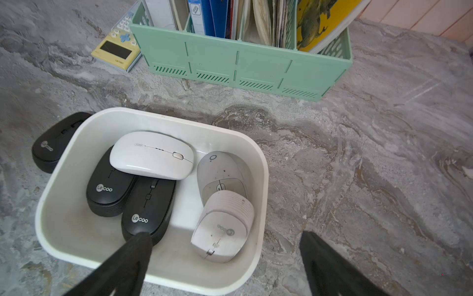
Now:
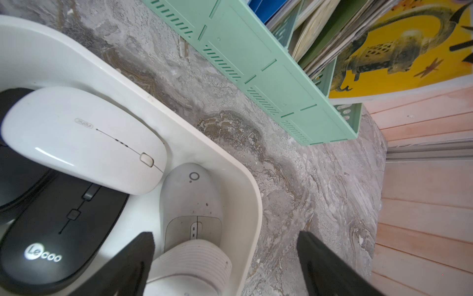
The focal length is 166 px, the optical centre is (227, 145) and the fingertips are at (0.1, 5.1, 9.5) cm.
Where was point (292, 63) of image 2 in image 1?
[249, 45]
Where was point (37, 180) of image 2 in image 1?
[130, 183]
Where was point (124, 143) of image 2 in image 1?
[161, 149]
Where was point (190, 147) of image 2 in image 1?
[203, 138]
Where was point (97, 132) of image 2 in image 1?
[145, 147]
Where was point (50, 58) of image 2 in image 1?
[119, 122]
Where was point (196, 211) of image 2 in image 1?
[217, 177]
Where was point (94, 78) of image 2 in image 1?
[139, 123]
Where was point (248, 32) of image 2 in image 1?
[212, 47]
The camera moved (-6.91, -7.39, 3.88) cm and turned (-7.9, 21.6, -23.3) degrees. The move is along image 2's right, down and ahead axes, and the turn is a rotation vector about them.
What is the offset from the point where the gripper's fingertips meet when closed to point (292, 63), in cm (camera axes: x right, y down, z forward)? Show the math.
Match in image 1: (249, 45)
Lens distortion: small
Corrected for the turn = (249, 45) rotated by (7.9, -21.6, 23.3) degrees = (232, 20)
Disparity in x = 232 - 292 = -60 px
Pixels from centre = 232 - 227 = 5 px
Depth = (focal length · move right - pixels from centre · move ahead) / disparity = (166 · (-6.91) - 5 · 3.88) / (-60) = (-1147.06 - 19.4) / (-60) = -1166.46 / (-60) = 19.4 cm
Right of the camera ≈ 7.7 cm
Down from the camera ≈ -9.0 cm
From the fingertips = (right, down, depth) - fingertips = (7.7, -9.0, 19.4) - (0.1, 5.1, 9.5) = (7.6, -14.1, 9.9) cm
Between the fingers? no
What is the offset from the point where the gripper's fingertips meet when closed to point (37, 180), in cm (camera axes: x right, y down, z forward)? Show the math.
Match in image 1: (130, 183)
Lens distortion: small
Corrected for the turn = (130, 183) rotated by (7.9, -21.6, 23.3) degrees = (12, 97)
Disparity in y = 97 - 180 = -83 px
Pixels from centre = 97 - 145 = -48 px
Depth = (focal length · move down - pixels from centre · move ahead) / disparity = (166 · (-7.39) - (-48) · 3.88) / (-83) = (-1226.74 - (-186.24)) / (-83) = -1040.5 / (-83) = 12.5 cm
Right of the camera ≈ -14.3 cm
Down from the camera ≈ 2.4 cm
From the fingertips = (right, down, depth) - fingertips = (-14.3, 2.4, 12.5) - (0.1, 5.1, 9.5) = (-14.4, -2.7, 3.0) cm
Between the fingers? no
